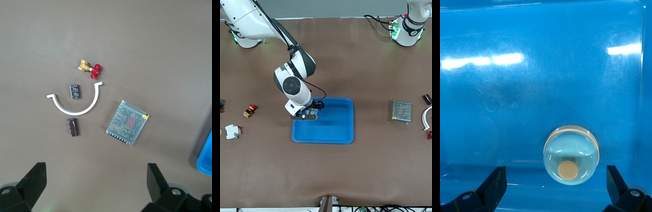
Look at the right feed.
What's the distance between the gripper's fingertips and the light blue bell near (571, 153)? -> About 2.0 cm.
